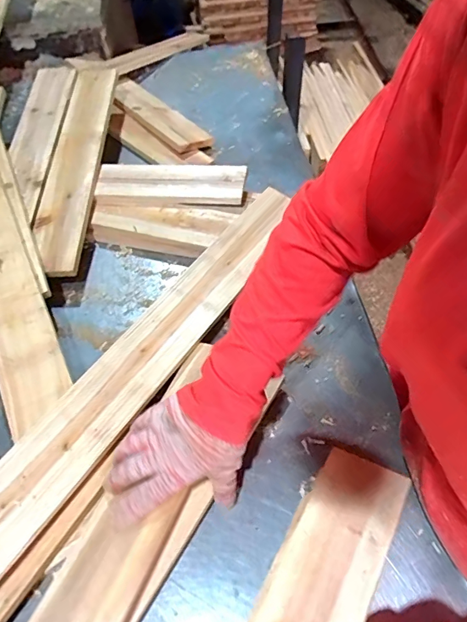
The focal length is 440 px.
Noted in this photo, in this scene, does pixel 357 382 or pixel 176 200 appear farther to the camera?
pixel 176 200

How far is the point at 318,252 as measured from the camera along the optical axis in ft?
1.219

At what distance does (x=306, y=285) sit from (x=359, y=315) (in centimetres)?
25.6

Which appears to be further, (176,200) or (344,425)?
(176,200)

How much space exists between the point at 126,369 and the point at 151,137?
0.496 metres

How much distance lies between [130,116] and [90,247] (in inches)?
12.57

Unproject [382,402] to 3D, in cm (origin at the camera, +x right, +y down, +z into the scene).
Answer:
(18.2, 11.2, 53.5)

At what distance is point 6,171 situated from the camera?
731 mm

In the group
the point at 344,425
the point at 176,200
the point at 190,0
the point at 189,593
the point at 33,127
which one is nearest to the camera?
the point at 189,593

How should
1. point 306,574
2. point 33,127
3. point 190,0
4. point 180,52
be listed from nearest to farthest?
point 306,574
point 33,127
point 180,52
point 190,0

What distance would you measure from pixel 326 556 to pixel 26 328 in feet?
1.423

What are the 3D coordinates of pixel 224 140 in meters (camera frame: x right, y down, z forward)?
(-0.017, -0.341, 0.876)

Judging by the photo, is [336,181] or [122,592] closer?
[336,181]

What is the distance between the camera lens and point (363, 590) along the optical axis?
0.368 m

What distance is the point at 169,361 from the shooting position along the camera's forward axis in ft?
1.740

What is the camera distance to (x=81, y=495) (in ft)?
1.496

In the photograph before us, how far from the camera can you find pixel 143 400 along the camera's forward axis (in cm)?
50.2

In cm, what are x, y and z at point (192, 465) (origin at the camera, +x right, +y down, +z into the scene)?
(-3.9, 14.7, 41.6)

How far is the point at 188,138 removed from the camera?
0.825 m

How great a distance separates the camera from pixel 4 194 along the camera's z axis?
0.699 metres

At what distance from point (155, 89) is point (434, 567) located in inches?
39.19

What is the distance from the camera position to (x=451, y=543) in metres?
0.396

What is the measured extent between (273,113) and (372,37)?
1.962m
